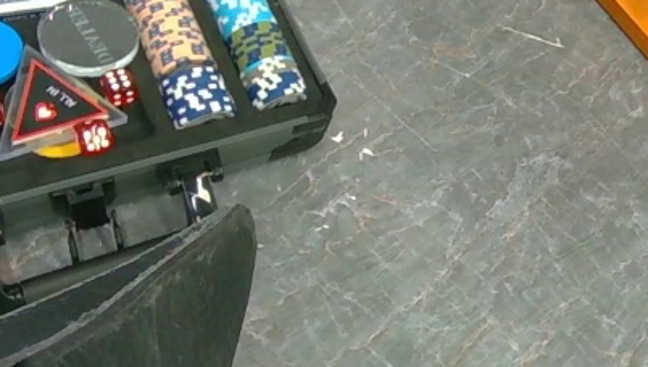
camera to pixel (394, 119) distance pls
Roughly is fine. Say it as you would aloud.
Fifty-six centimetres.
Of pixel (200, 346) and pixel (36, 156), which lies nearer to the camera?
Pixel (200, 346).
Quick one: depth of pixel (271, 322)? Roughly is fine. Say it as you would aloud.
Forty-seven centimetres.
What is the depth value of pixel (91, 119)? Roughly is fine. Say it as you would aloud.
Forty-six centimetres.
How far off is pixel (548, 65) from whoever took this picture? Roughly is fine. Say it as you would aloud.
Sixty-two centimetres.
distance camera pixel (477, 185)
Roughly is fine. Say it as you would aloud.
Fifty-five centimetres.
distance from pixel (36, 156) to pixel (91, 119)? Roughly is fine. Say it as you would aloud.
Four centimetres.
